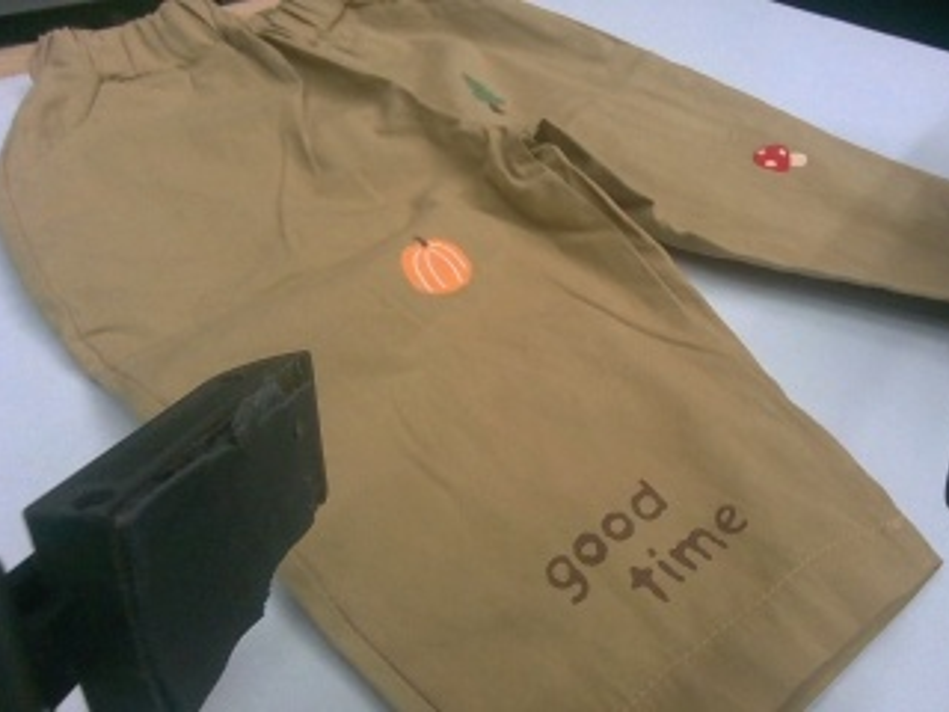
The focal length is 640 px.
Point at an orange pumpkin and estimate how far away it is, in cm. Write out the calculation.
Location: (434, 268)
Edge pixels: (401, 267), (470, 267)
Size in the image = 470 - 401 = 69 px
True size ≈ 2.5 cm
Depth = focal length × true size / size in the image = 640 × 2.5 / 69 = 23.2 cm
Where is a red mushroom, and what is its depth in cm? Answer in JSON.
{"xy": [781, 158], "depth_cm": 33.9}
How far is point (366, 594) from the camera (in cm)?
15.2
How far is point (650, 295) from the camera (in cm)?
24.7
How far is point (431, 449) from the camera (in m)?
0.185
